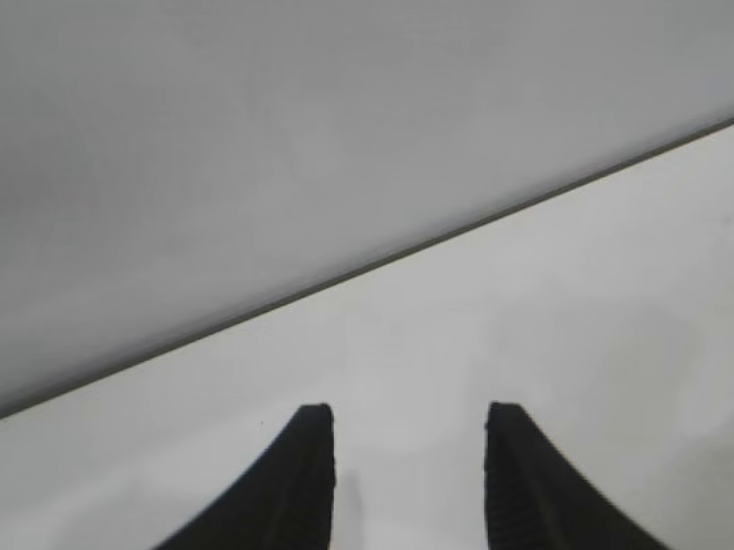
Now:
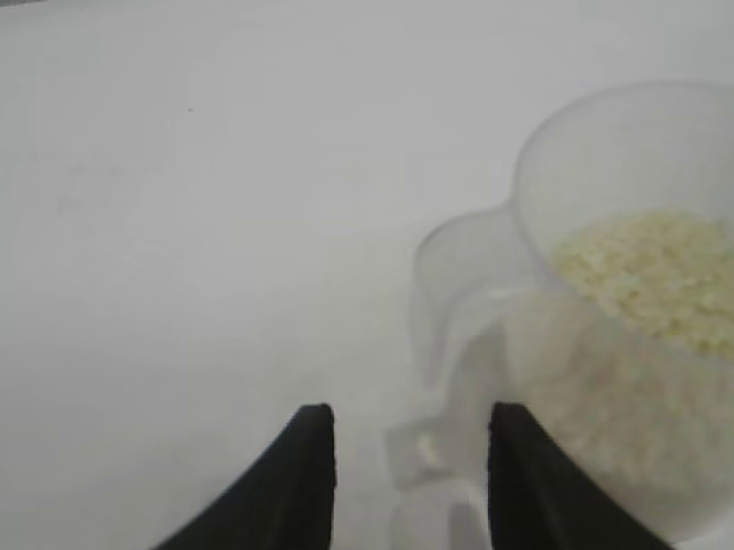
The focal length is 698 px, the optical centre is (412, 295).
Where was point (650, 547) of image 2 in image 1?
on the gripper
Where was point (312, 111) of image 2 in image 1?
out of view
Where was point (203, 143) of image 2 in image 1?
out of view
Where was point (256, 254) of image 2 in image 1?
out of view
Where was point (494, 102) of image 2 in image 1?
out of view
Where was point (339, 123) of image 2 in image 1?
out of view
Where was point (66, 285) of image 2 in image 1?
out of view
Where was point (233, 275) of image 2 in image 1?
out of view
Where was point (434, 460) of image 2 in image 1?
out of view
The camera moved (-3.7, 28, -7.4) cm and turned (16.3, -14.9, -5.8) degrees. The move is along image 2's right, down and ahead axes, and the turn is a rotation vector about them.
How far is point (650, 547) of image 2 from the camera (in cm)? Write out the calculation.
Same point in image 1: it moves with the camera, so can't triangulate
Estimated depth ≈ 7.9 cm
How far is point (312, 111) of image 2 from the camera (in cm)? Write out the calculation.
Same point in image 1: out of view, so can't triangulate
Estimated depth ≈ 27.1 cm
